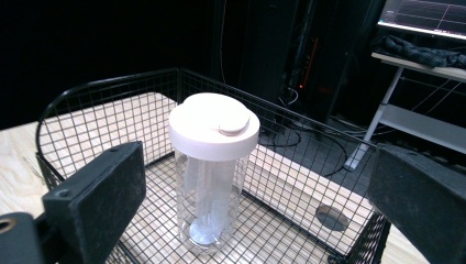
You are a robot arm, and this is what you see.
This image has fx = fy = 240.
How far from the camera would you say the white lid located at (x=214, y=124) is?
0.195 m
Estimate the white lid located at (x=214, y=124)'s real width, not how big it looks in the image.
0.076 m
